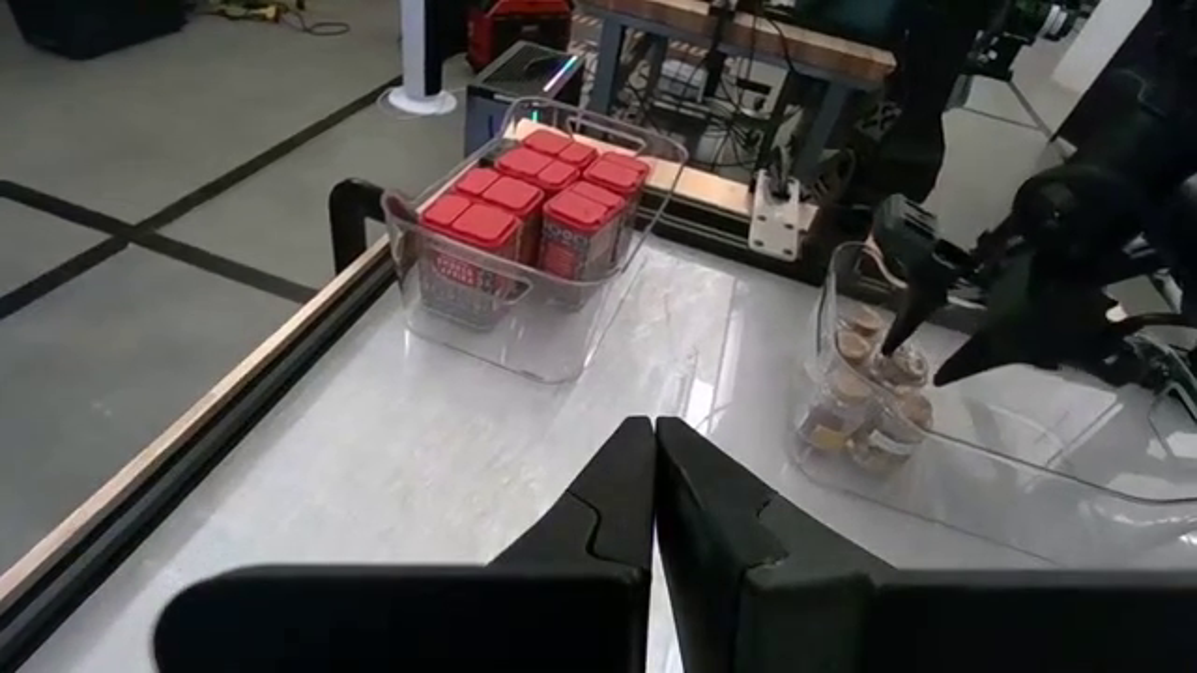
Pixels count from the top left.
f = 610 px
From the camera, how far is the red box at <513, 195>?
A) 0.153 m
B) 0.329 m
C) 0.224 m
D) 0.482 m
D

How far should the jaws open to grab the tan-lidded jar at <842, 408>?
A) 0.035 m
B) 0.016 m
A

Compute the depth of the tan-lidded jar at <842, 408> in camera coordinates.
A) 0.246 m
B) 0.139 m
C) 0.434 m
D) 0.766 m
C

